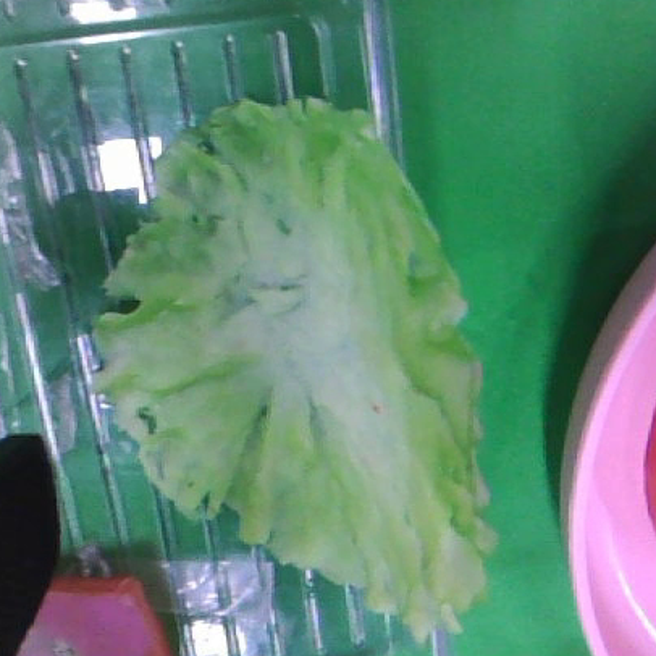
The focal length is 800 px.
Would you say the lettuce near (291, 372) is left or right of the gripper?
1: left
2: right
1
From the camera, how far is the lettuce near (291, 372)?
1: 393 millimetres
2: 179 millimetres
3: 82 millimetres
4: 859 millimetres
2
